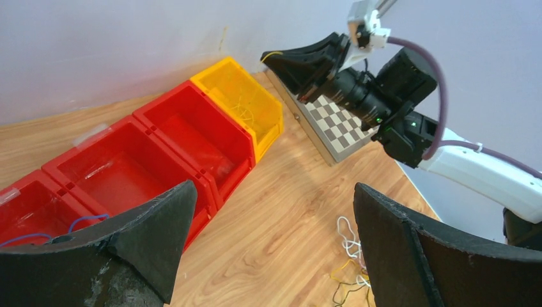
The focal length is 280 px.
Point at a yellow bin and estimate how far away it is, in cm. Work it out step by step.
Pixel: (228, 84)
Edge pixels: (214, 65), (274, 140)
Size in pixels = sqrt((274 - 214)**2 + (140 - 65)**2) = 96 px
True size ~ 18.0 cm
Depth = focal length * true size / size in pixels = 280 * 18.0 / 96 = 52.5 cm
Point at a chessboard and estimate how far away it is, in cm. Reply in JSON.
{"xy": [330, 125], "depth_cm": 70.3}
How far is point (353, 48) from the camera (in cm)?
34.7
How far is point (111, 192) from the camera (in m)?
0.380
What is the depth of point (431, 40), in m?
0.743
